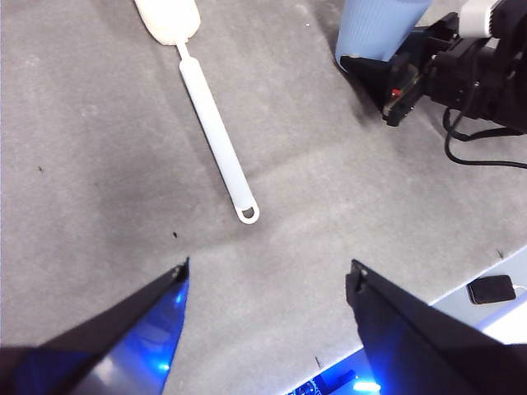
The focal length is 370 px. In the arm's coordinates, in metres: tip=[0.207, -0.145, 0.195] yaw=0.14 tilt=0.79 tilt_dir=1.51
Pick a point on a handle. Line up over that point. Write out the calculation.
Handle: pixel (244, 202)
Spot straight below the gripper: (225, 322)
Offset right in the image ≈ 0.011 m
Offset up in the image ≈ 0.101 m
Image right, in the arm's axes = (cos(yaw), sin(yaw)) = (cos(0.14), sin(0.14)) = (0.990, 0.140)
Image up, in the arm's axes = (-sin(yaw), cos(yaw)) = (-0.140, 0.990)
Move = offset right · image right + offset up · image up = 0.011 · (0.990, 0.140) + 0.101 · (-0.140, 0.990) = (-0.003, 0.102) m
Goal = tip + move = (0.207, -0.145) + (-0.003, 0.102) = (0.204, -0.043) m
Length of the move = √((-0.003)² + 0.102²) = 0.102 m
Lined up before moving (within 0.02 m)? 0.102 ≥ 0.02, so no
